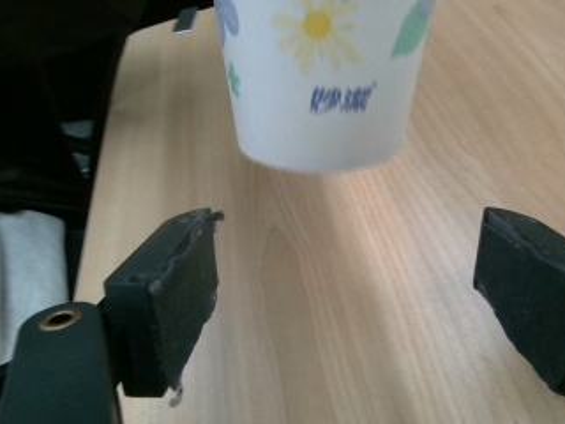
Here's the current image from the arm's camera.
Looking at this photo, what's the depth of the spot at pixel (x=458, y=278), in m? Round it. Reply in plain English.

The camera is 0.18 m from the spot at pixel (x=458, y=278).

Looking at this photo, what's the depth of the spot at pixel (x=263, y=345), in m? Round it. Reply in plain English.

The camera is 0.19 m from the spot at pixel (x=263, y=345).

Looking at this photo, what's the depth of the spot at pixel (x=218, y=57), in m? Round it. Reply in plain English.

The camera is 0.36 m from the spot at pixel (x=218, y=57).

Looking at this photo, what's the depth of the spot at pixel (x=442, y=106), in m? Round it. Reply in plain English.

The camera is 0.26 m from the spot at pixel (x=442, y=106).

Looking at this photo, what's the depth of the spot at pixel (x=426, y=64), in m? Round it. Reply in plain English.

The camera is 0.29 m from the spot at pixel (x=426, y=64).

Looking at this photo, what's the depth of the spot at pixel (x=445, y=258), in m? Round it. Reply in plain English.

The camera is 0.19 m from the spot at pixel (x=445, y=258).

